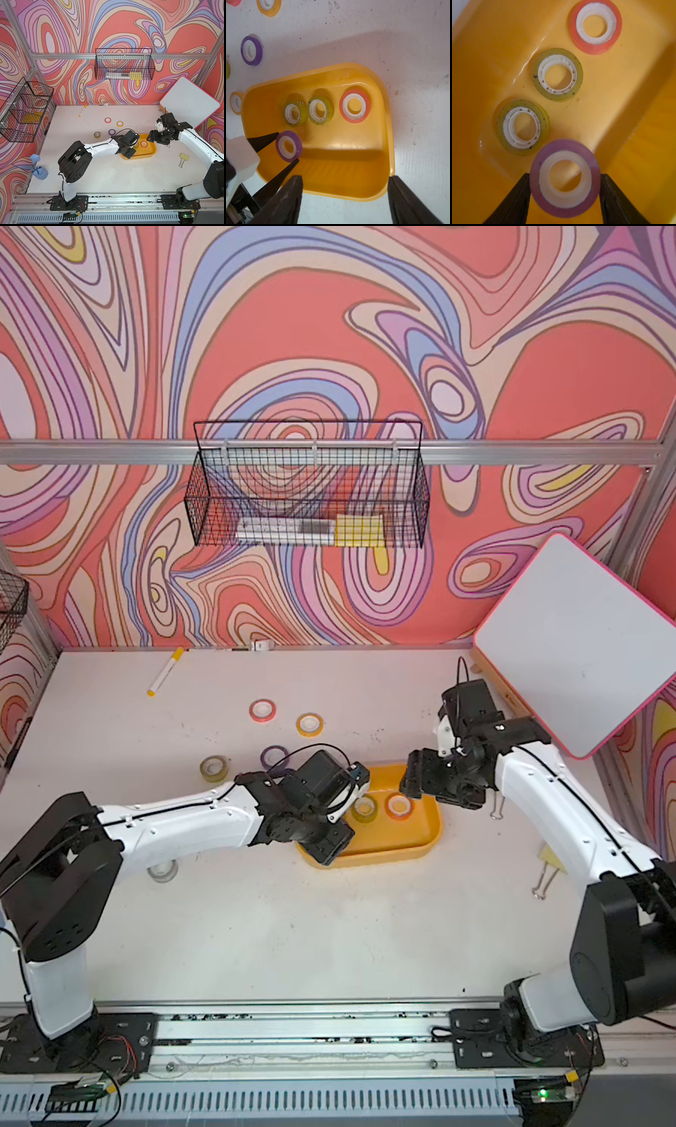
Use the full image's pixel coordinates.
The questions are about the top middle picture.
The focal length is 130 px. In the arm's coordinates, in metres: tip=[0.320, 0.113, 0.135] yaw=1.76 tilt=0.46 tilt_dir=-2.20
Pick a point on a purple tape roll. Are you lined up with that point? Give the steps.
Purple tape roll: at (288, 148)
Spot straight below the gripper: (373, 134)
Error right in the picture ~ -0.157 m
Error up in the picture ~ -0.035 m
Picture right, in the arm's axes = (cos(yaw), sin(yaw)) = (cos(1.76), sin(1.76)) = (-0.188, 0.982)
Picture up, in the arm's axes = (-sin(yaw), cos(yaw)) = (-0.982, -0.188)
Move = error right * picture right + error up * picture up = -0.157 * (-0.188, 0.982) + (-0.035) * (-0.982, -0.188) = (0.064, -0.148) m
New position = tip + move = (0.320, 0.113) + (0.064, -0.148) = (0.384, -0.035) m
Length of the move = sqrt(0.064**2 + (-0.148)**2) = 0.161 m
Lined up (within 0.02 m)? 0.161 >= 0.02, so no
